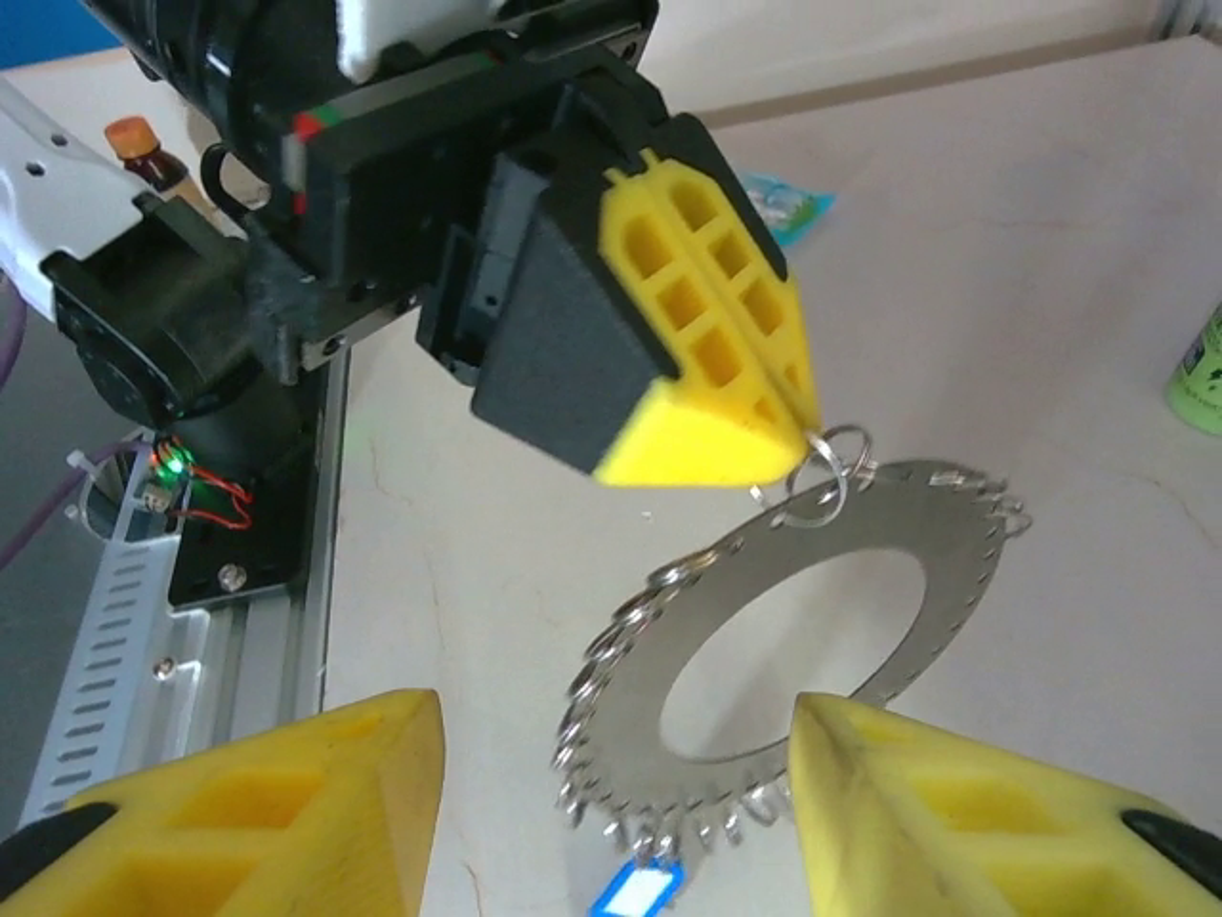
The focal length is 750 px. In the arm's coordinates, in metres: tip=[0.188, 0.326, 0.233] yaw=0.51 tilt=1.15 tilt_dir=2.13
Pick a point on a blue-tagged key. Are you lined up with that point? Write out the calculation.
Blue-tagged key: pixel (642, 889)
Where the gripper would land if lowered straight down: below the picture
Offset right in the picture ≈ -0.011 m
Offset up in the picture ≈ 0.014 m
Picture right, in the arm's axes = (cos(yaw), sin(yaw)) = (cos(0.51), sin(0.51)) = (0.873, 0.488)
Picture up, in the arm's axes = (-sin(yaw), cos(yaw)) = (-0.488, 0.873)
Move = offset right · picture right + offset up · picture up = -0.011 · (0.873, 0.488) + 0.014 · (-0.488, 0.873) = (-0.016, 0.007) m
Goal = tip + move = (0.188, 0.326) + (-0.016, 0.007) = (0.172, 0.333) m
Length of the move = √((-0.016)² + 0.007²) = 0.017 m
Lined up (within 0.02 m)? 0.017 < 0.02, so yes
